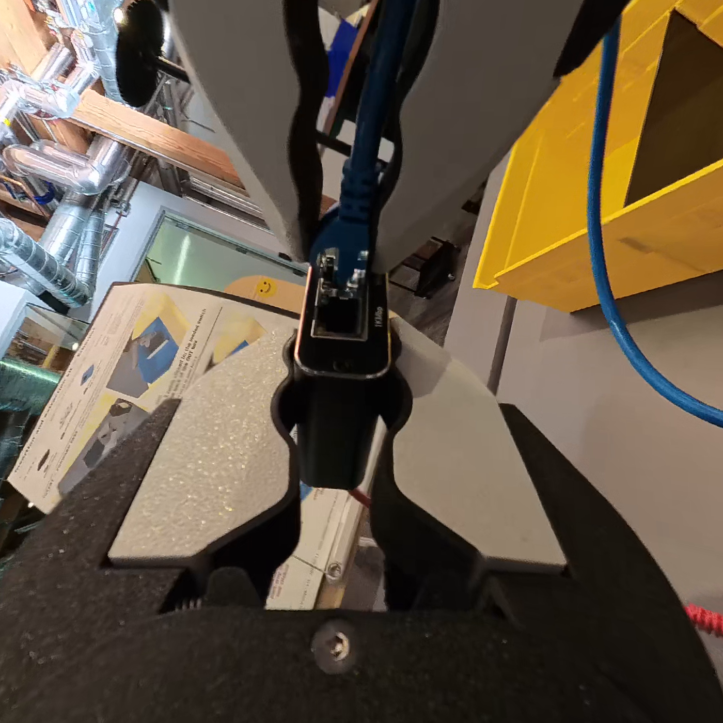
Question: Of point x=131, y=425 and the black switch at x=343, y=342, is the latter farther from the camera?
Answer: no

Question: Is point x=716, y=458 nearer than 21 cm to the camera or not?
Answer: no

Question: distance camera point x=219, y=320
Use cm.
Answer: 46.7 cm

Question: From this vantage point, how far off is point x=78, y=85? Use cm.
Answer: 245.1 cm

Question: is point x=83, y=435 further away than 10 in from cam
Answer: yes

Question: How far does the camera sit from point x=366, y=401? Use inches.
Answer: 3.9 in

